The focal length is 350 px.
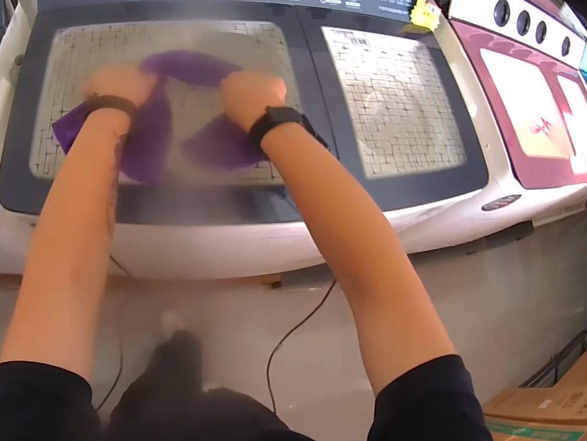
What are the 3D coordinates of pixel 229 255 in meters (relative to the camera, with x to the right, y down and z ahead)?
(-0.230, 0.127, 1.244)

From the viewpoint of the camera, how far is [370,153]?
1.813 ft

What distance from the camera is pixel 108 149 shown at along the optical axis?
0.963 ft

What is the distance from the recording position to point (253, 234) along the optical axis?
1232mm

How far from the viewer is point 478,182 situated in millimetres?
647

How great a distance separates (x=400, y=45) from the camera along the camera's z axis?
25.56 inches

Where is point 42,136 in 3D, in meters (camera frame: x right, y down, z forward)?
(-0.355, -0.117, 0.392)

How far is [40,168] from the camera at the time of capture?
383mm

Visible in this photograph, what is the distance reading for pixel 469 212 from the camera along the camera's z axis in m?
0.766

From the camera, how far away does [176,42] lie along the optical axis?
49.7cm

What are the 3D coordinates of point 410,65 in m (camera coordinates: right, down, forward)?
(0.260, -0.297, 0.641)

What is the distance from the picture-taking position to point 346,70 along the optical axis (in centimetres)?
58.6
